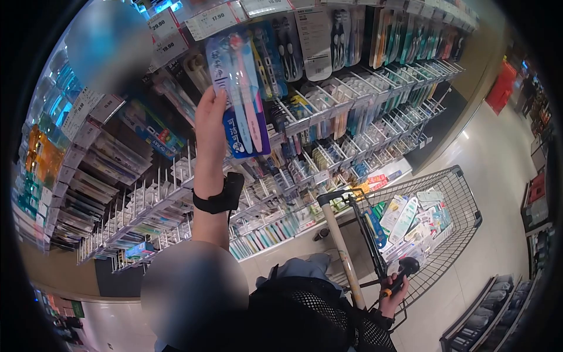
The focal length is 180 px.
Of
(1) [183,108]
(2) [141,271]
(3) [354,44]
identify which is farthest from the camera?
(2) [141,271]

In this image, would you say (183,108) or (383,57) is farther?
(383,57)

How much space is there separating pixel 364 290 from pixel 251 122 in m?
1.531

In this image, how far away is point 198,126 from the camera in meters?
0.222

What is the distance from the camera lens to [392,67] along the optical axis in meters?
0.487

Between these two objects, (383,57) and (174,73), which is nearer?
(174,73)

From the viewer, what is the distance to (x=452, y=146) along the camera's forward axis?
1.500m

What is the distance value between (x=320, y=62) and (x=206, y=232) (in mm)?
463

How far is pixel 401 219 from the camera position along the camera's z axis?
2.175ft

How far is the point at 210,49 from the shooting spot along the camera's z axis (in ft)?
0.604

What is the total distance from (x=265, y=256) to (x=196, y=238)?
1185 mm

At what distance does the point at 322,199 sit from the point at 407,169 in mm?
1285

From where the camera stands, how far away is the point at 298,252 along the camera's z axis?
4.366 ft

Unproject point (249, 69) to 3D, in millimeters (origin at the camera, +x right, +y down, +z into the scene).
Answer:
(-48, -151, 206)

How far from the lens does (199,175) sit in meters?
0.259

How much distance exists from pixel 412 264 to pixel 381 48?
621 mm

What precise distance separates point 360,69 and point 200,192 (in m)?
0.609

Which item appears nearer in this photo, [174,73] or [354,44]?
[174,73]

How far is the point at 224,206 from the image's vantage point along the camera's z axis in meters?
0.303

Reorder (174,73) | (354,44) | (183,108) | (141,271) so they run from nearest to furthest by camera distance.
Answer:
(174,73), (183,108), (354,44), (141,271)

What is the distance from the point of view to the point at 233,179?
0.325 m

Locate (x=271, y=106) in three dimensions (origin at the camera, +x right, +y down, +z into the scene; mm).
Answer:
(-41, -216, 487)

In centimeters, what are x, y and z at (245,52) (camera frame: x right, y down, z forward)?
(-5.3, -17.1, 19.1)
